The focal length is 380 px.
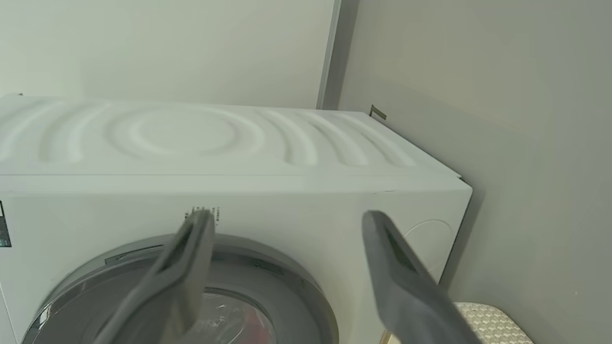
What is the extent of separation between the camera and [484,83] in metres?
0.586

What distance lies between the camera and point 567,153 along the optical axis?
0.462 meters

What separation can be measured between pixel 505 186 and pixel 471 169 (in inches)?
3.01

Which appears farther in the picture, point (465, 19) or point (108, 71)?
point (108, 71)

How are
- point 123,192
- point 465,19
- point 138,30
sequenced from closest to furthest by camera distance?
point 123,192 < point 465,19 < point 138,30

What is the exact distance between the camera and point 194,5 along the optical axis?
36.34 inches

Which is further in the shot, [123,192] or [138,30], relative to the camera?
[138,30]

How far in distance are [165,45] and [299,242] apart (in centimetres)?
67.3

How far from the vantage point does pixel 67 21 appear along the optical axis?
2.796 ft

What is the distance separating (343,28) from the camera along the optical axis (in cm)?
110.4

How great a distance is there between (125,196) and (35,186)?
0.328ft

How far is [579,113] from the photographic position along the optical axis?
1.467 feet

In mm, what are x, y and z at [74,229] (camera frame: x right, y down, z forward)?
(-273, 67, 422)

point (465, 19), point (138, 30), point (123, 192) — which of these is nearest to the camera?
point (123, 192)

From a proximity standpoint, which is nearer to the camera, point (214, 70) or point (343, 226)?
point (343, 226)

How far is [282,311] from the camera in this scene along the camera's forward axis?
533 millimetres

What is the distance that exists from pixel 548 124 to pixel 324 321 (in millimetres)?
384

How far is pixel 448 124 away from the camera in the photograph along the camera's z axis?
672 mm

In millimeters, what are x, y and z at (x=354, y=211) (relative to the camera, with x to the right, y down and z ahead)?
(64, 54, 515)

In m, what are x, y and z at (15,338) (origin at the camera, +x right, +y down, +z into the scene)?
(-0.396, 0.225, 0.458)

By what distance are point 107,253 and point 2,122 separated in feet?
1.098

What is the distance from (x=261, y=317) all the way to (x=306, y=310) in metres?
0.088

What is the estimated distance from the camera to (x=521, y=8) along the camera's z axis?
20.49 inches
